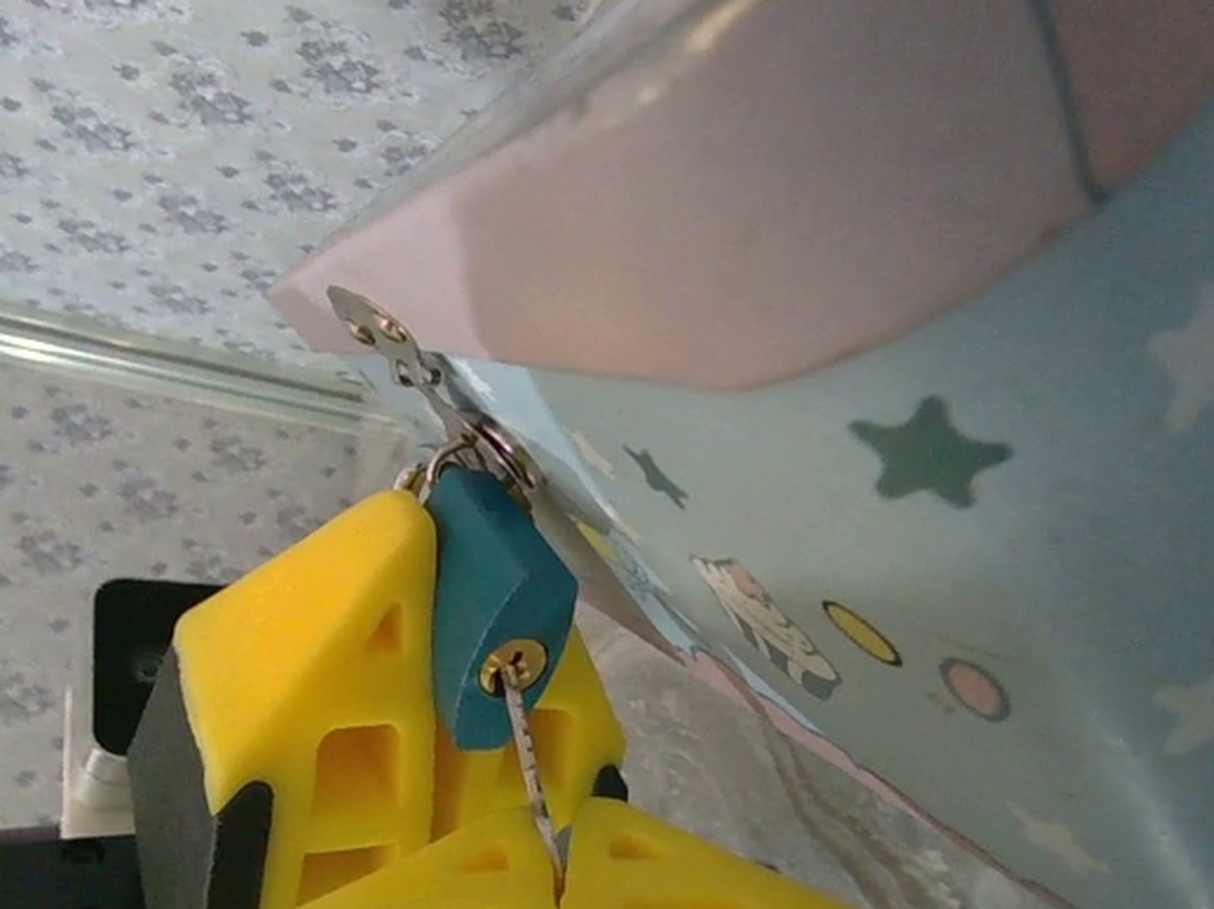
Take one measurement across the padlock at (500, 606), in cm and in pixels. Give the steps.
Physical span ≈ 1.7 cm
Edges: (433, 609), (574, 604)
Span in pixels = √((574 - 433)² + (609 - 604)²) = 141 px
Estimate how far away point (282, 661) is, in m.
0.10
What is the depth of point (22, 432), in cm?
75.4
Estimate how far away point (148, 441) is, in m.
0.80
